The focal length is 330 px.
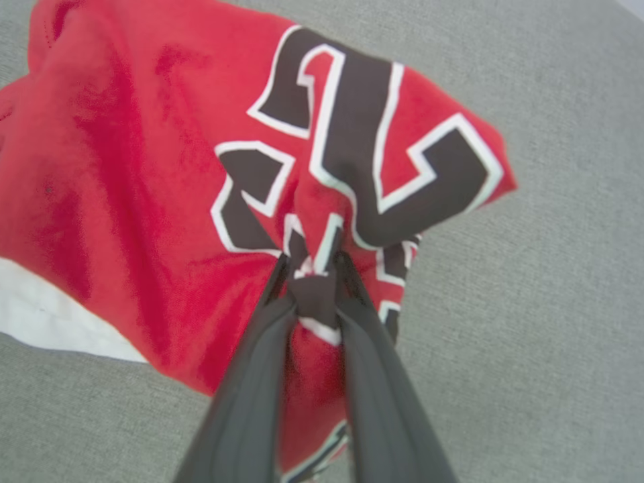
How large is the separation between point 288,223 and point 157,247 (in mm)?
53

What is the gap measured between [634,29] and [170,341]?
40.1 centimetres

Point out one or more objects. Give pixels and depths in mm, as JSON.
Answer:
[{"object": "garment", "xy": [151, 188], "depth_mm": 112}]

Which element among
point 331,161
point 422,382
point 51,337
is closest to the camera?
point 331,161

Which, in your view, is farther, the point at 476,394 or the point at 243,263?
the point at 476,394

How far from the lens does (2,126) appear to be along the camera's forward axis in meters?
0.122

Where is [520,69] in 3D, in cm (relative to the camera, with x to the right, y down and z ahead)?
(13.0, -11.3, 21.5)

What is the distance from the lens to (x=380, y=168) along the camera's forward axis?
81 mm

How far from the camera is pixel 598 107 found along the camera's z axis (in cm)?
22.4

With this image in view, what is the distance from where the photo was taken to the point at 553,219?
0.650 ft

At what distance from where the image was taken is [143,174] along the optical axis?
0.112m

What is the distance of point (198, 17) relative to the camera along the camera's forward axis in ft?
0.353

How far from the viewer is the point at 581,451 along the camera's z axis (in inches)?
7.13

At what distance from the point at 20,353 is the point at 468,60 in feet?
0.961

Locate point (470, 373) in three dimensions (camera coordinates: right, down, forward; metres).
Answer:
(0.078, 0.069, 0.175)

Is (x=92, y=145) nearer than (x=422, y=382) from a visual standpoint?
Yes

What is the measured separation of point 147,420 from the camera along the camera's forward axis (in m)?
0.149

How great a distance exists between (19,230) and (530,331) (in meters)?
0.236
